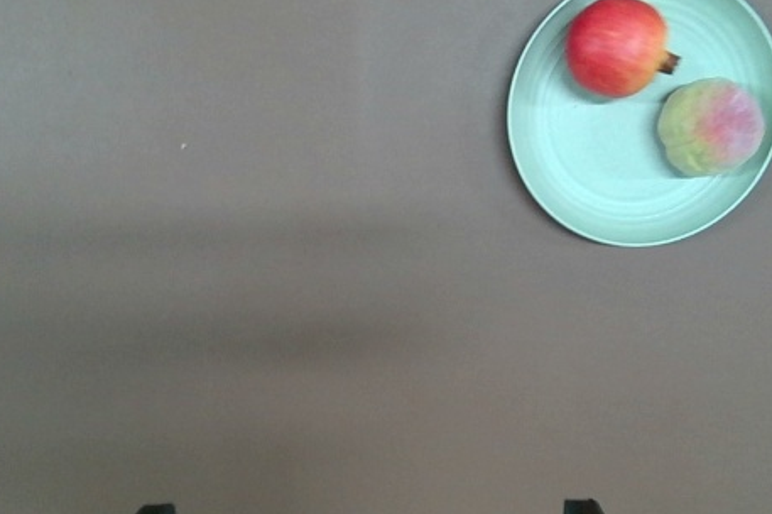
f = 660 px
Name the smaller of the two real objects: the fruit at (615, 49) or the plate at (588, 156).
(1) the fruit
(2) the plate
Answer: 1
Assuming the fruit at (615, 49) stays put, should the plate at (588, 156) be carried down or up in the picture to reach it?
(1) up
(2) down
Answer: 1
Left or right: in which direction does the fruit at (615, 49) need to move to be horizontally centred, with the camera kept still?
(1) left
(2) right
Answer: 1
